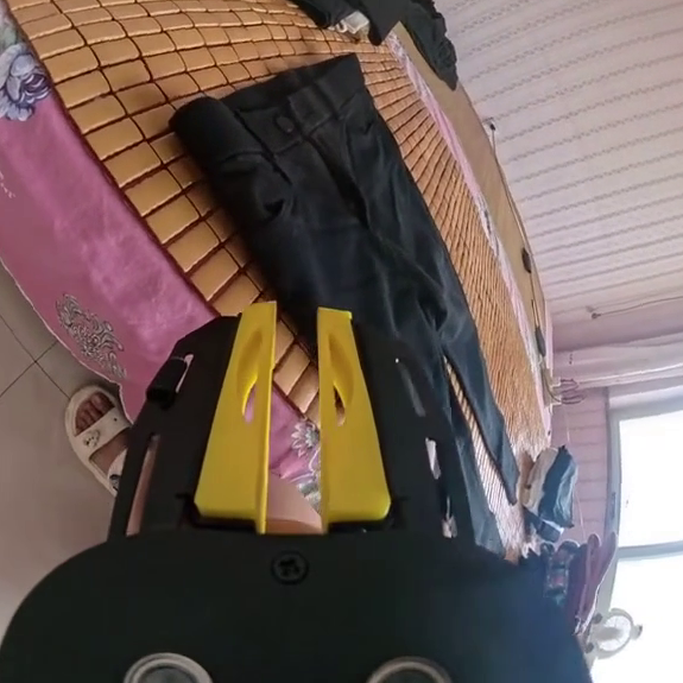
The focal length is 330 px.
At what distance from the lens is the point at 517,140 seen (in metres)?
1.576

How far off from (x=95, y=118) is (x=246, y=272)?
16.0cm

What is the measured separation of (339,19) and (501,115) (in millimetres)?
1612

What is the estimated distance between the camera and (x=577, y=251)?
187.5 cm

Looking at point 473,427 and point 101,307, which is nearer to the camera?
point 101,307

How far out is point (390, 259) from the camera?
0.368 m

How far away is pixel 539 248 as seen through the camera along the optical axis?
199.4 centimetres

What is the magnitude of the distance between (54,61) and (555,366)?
2856 millimetres

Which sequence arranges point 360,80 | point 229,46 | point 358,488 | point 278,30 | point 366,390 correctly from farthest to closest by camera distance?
point 360,80 > point 278,30 > point 229,46 > point 366,390 > point 358,488

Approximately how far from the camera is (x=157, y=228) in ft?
0.617

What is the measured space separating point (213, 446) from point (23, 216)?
0.231 metres

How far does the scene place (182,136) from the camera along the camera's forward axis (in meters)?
0.196

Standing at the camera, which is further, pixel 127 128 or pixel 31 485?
pixel 31 485

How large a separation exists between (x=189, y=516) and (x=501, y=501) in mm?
933

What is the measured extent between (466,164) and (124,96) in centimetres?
102.9

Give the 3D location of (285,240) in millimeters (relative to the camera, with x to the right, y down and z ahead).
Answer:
(-41, -75, 239)

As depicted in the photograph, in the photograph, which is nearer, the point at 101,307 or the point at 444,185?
the point at 101,307

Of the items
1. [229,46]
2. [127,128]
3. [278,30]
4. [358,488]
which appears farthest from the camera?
[278,30]

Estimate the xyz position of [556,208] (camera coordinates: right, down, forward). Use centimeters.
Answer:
(136.5, -77.7, 175.3)

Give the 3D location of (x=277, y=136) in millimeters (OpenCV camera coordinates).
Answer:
(-55, -185, 261)

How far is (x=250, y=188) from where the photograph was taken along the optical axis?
21.4 centimetres

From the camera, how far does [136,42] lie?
6.41 inches

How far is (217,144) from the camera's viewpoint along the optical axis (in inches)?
7.77
